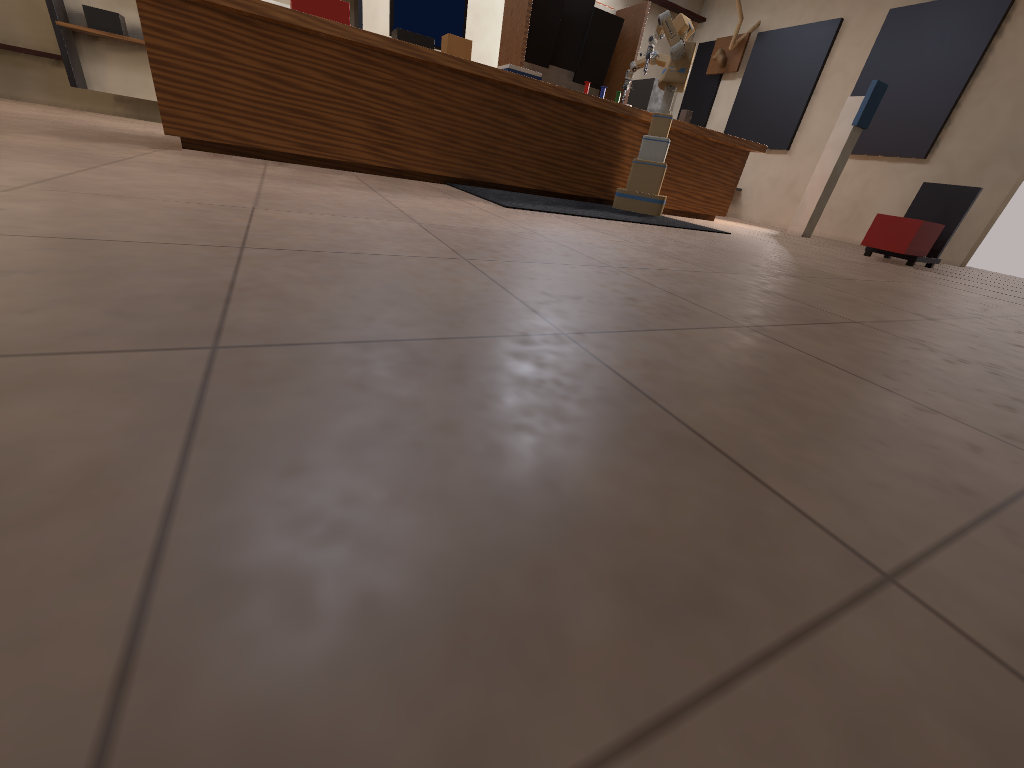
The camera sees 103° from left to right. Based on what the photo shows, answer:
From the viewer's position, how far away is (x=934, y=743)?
0.904ft

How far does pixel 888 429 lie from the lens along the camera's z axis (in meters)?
0.692

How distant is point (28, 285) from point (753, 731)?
1.091 metres

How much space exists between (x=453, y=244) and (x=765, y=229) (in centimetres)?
605.1

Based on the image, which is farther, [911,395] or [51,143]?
[51,143]

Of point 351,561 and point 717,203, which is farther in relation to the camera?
point 717,203

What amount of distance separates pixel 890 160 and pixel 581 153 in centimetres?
484.1

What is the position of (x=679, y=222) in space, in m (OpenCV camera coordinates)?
(1.669, -1.609, 4.074)

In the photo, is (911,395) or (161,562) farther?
(911,395)

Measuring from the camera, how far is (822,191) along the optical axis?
5.297 m

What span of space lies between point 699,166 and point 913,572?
5.624 metres

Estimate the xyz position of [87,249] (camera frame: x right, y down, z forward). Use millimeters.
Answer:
(-882, -280, 850)

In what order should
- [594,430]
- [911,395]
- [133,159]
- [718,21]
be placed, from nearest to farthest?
[594,430]
[911,395]
[133,159]
[718,21]

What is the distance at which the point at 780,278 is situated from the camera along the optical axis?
199.1 cm

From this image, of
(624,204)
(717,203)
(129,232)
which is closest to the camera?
(129,232)

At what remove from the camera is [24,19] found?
184.25 inches

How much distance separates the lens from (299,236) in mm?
1229

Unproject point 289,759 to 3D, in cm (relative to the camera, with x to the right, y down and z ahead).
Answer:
(-11.9, 20.1, 21.9)

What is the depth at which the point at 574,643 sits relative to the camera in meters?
0.296

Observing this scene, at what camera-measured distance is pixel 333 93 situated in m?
3.115

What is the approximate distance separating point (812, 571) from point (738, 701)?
0.178 m

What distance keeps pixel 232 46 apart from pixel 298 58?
0.400m

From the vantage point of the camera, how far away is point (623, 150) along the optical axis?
438.6cm
